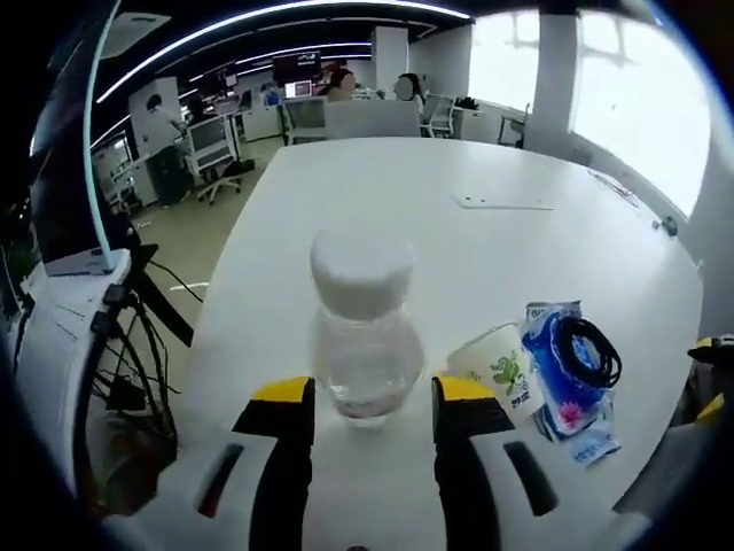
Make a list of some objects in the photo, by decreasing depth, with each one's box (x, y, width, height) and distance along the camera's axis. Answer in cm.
1. office chair: [427, 94, 27, 44]; 266.5 cm
2. office chair: [197, 160, 58, 45]; 263.6 cm
3. computer monitor: [284, 80, 28, 19]; 234.4 cm
4. computer monitor: [190, 117, 36, 35]; 171.5 cm
5. white paper cup: [447, 323, 98, 101]; 16.2 cm

